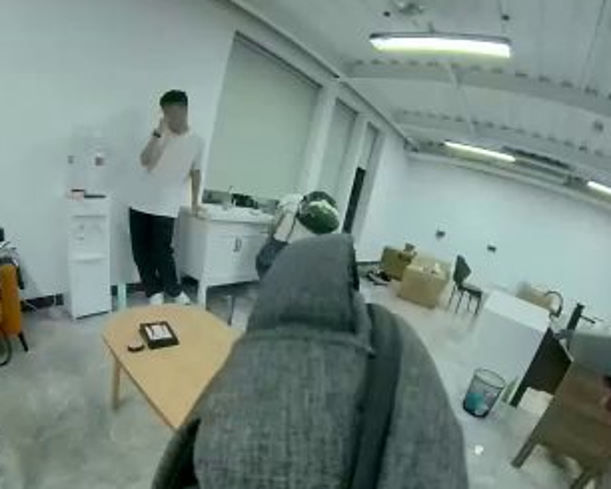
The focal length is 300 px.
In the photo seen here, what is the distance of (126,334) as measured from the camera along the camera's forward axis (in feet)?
3.254

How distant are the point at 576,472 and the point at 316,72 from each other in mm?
4367

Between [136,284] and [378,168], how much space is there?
417.2 centimetres

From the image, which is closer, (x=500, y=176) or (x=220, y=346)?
(x=220, y=346)

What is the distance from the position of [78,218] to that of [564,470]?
327.0 centimetres

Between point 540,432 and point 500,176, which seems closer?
point 540,432

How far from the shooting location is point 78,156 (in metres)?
1.693

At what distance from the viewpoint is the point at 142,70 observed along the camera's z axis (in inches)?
80.37

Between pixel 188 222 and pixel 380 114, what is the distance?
368.3 cm

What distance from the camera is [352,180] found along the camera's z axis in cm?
467.4

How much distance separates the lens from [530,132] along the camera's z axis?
11.818ft

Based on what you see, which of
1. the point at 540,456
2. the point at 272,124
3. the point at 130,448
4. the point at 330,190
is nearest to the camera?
the point at 130,448

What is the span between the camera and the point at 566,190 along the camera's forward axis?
13.548 ft

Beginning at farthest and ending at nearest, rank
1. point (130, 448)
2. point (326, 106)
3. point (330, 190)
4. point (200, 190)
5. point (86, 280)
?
1. point (330, 190)
2. point (326, 106)
3. point (200, 190)
4. point (86, 280)
5. point (130, 448)

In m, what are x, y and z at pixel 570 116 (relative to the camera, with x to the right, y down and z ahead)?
(2.864, -1.636, 2.688)

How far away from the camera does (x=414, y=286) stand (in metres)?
3.781

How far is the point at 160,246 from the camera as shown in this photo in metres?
2.190

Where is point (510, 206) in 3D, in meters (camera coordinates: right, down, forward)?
(3.666, -0.861, 4.887)

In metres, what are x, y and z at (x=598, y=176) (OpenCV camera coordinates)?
(4.441, -1.365, 3.578)

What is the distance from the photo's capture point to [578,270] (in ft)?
13.483

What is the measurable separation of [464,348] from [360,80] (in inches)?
132.83

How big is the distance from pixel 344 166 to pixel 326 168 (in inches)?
16.22
